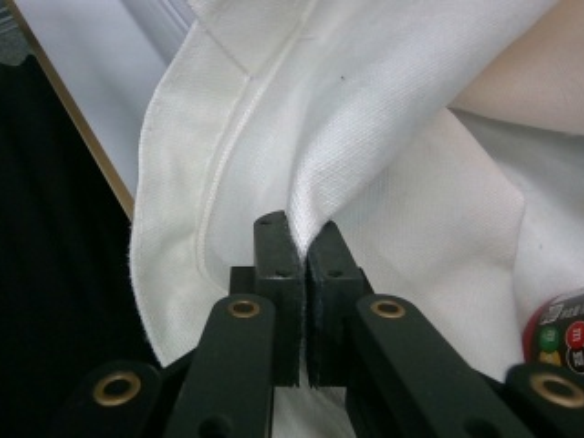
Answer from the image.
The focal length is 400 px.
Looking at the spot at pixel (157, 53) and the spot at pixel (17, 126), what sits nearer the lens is the spot at pixel (157, 53).
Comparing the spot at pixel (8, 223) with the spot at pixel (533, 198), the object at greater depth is the spot at pixel (8, 223).
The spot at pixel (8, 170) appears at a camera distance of 22.6 cm.
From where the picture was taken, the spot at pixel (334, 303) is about 8.0 cm away.
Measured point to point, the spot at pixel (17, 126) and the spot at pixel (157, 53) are 11.6 cm apart.
